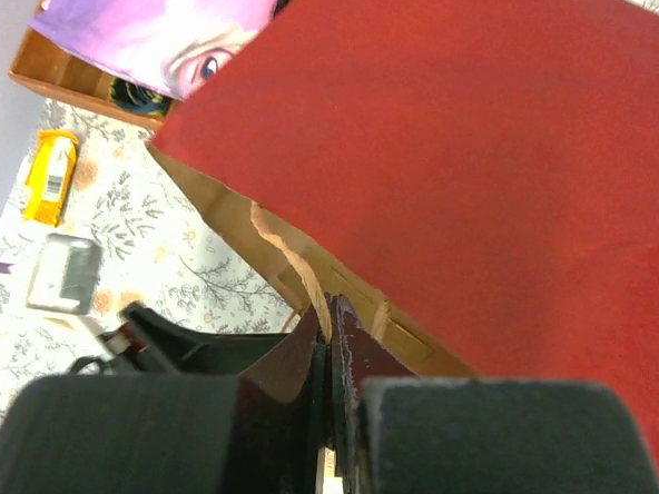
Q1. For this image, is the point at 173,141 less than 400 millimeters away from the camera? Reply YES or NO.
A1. YES

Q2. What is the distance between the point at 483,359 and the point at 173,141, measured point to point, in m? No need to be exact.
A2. 0.16 meters

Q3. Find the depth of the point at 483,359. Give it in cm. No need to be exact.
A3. 15 centimeters

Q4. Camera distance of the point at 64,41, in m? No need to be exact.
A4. 0.45 meters

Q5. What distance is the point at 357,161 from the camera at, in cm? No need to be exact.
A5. 18 centimeters

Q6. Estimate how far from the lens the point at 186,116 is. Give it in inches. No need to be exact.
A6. 8 inches

